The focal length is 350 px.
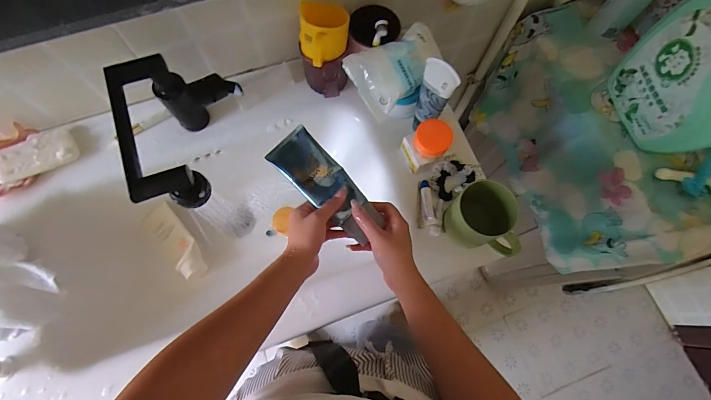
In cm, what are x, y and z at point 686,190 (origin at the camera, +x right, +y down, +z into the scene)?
(59.5, -1.8, 63.1)

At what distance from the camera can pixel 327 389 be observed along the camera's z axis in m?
0.354

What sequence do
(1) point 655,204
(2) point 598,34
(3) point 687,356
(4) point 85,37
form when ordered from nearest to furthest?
(4) point 85,37 < (1) point 655,204 < (2) point 598,34 < (3) point 687,356

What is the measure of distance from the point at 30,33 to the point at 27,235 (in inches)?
13.49

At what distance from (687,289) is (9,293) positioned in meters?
1.930

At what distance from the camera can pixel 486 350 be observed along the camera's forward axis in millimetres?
1282

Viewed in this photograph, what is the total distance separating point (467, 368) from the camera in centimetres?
38.8

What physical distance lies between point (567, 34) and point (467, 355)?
2.291ft

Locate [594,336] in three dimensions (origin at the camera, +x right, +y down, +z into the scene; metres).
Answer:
(0.935, 0.535, 1.377)

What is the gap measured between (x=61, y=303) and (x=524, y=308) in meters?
1.434

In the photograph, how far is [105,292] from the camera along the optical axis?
0.617 meters

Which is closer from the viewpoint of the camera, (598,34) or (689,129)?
(689,129)

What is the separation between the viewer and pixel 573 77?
70.3 cm

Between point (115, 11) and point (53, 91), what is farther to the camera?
point (53, 91)

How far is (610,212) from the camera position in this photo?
0.697 meters

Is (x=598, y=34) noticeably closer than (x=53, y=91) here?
No

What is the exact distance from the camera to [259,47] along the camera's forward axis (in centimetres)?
61.5

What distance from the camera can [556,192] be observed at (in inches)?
32.62

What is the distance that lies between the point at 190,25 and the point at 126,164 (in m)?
0.242

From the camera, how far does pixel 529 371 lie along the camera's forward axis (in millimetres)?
1290

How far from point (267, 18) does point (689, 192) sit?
0.794 metres

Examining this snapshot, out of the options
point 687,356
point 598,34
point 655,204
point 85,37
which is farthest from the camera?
point 687,356

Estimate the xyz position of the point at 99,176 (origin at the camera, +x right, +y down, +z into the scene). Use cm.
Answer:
(-45.0, -4.1, 61.8)
